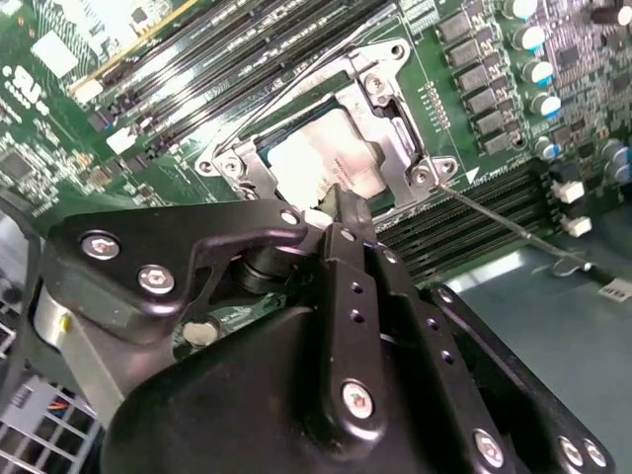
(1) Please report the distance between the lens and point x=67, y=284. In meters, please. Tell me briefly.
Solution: Maybe 0.067m.
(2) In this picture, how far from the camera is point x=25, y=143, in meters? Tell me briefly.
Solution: About 0.170m.
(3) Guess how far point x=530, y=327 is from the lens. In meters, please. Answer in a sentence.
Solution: The depth is 0.172m.
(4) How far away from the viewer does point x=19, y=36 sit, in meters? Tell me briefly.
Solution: Approximately 0.147m.
